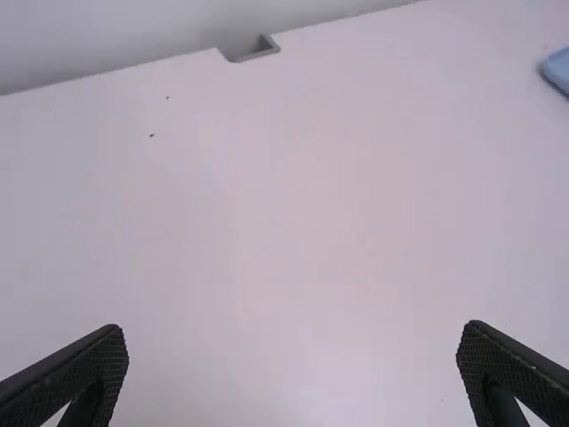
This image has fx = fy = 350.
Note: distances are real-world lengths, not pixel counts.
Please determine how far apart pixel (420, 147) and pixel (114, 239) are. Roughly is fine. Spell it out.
twenty-nine centimetres
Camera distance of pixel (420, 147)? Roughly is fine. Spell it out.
thirty-five centimetres
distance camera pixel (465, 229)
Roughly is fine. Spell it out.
thirty-one centimetres
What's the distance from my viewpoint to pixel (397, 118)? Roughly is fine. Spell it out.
thirty-seven centimetres
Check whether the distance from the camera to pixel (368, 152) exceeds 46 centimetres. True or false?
false
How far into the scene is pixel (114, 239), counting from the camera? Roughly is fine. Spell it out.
twenty-four centimetres
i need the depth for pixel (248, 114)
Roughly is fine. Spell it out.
thirty-three centimetres
